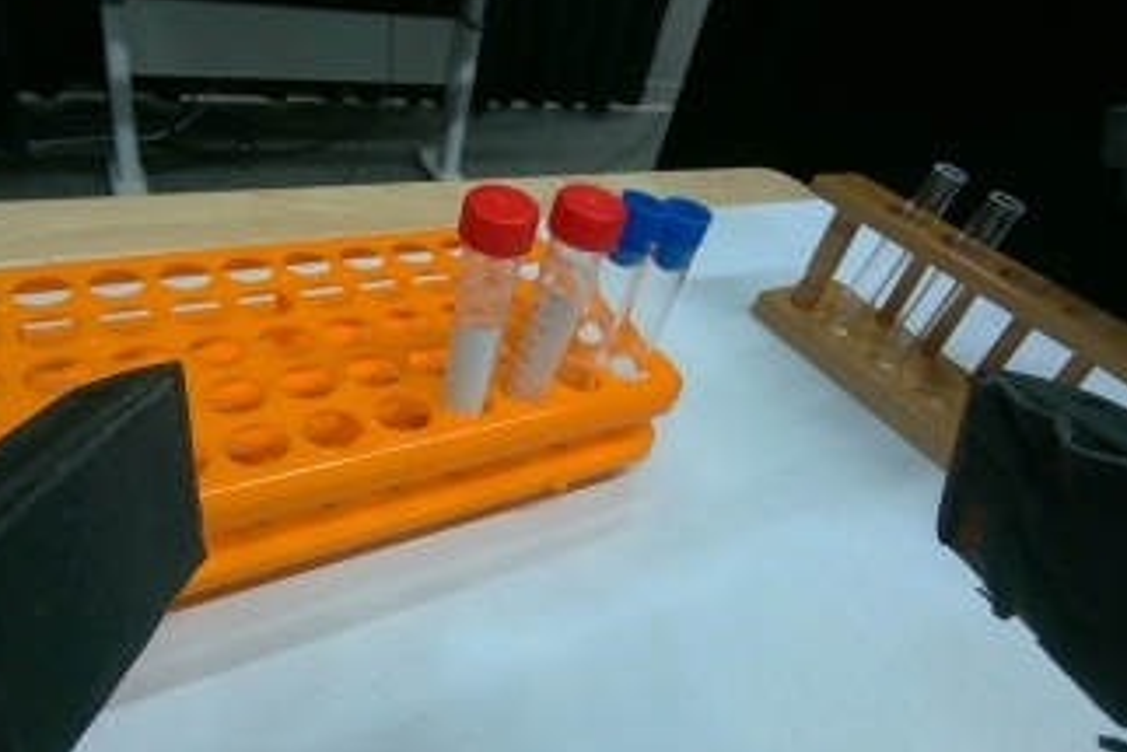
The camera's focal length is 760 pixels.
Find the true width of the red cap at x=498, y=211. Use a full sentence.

The red cap at x=498, y=211 is roughly 2.0 cm across.

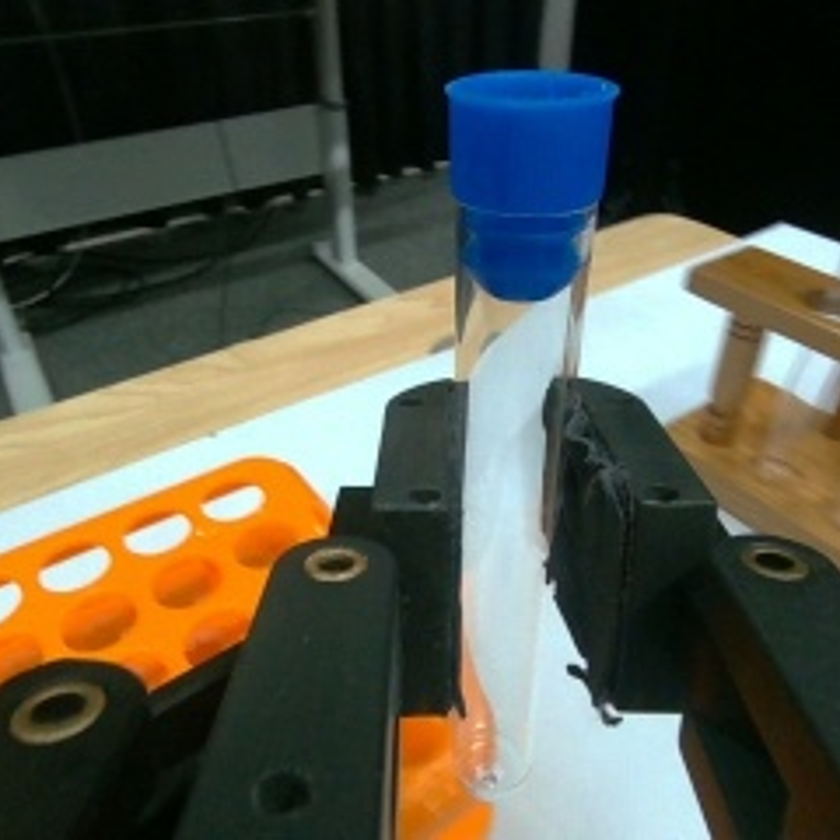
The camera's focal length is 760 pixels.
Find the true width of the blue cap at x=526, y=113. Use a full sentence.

The blue cap at x=526, y=113 is roughly 1.3 cm across.

